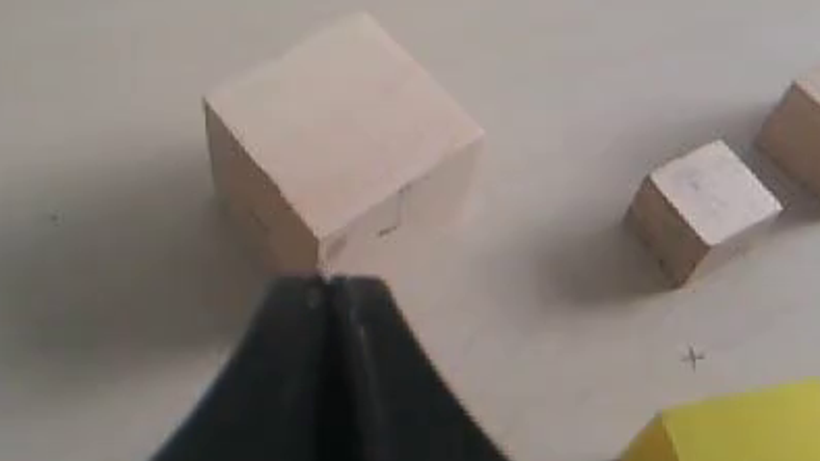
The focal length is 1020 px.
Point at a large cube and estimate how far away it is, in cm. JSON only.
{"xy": [341, 152], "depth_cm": 38.8}
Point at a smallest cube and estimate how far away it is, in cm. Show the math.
Pixel: (700, 208)
Edges: (649, 247), (748, 171)
Size in the image = sqrt((748 - 649)^2 + (247 - 171)^2) = 125 px
Real size: about 5.2 cm
Depth = focal length * real size / size in the image = 1020 * 5.2 / 125 = 42.4 cm
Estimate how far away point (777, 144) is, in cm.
47.2
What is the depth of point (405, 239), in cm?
42.2
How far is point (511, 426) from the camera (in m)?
0.403
